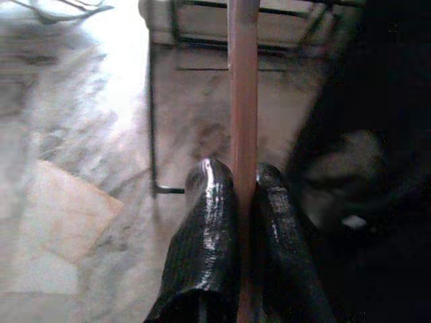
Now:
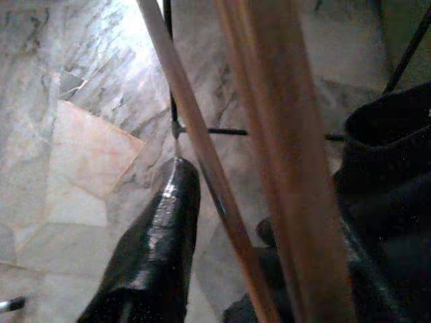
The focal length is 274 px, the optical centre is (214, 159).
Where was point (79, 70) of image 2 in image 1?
[60, 131]
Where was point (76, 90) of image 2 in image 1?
[56, 150]
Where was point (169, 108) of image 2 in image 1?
[148, 169]
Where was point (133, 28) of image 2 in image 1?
[116, 93]
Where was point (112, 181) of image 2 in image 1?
[86, 244]
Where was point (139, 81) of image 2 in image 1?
[119, 142]
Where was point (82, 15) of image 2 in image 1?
[68, 80]
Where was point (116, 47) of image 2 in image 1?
[99, 110]
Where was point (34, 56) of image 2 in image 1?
[16, 117]
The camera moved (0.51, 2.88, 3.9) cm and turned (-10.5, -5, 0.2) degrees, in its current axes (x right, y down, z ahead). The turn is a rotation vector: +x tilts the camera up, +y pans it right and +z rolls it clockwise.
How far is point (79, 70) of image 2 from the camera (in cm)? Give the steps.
Match in image 1: (60, 131)
Lens distortion: small
Corrected for the turn = (60, 131) rotated by (10.5, 5, -0.2) degrees = (85, 82)
Shift in y = 82 − 70 = 12 px
Pixels from centre = 82 − 159 = -77 px
Depth = (focal length × move down − pixels from centre × move ahead) ÷ shift = (274 × 2.88 − (-77) × 3.9) ÷ 12 = (789.12 − (-300.3)) ÷ 12 = 1089.42 ÷ 12 = 90.8 cm
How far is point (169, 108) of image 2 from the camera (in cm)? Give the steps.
Match in image 1: (148, 169)
Lens distortion: small
Corrected for the turn = (148, 169) rotated by (10.5, 5, -0.2) degrees = (172, 119)
Shift in y = 119 − 108 = 11 px
Pixels from centre = 119 − 159 = -40 px
Depth = (focal length × move down − pixels from centre × move ahead) ÷ shift = (274 × 2.88 − (-40) × 3.9) ÷ 11 = (789.12 − (-156)) ÷ 11 = 945.12 ÷ 11 = 85.9 cm
